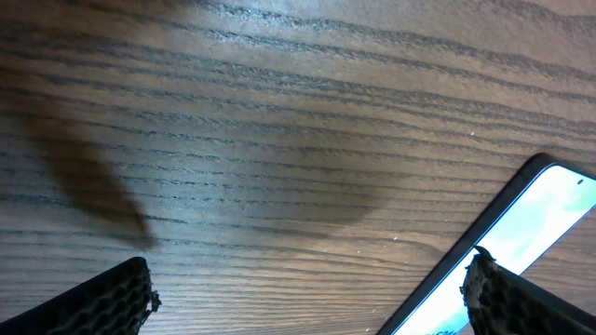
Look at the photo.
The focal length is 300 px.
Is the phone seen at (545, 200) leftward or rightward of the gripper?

Right.

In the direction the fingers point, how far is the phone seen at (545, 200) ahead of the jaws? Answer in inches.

2.4 inches.

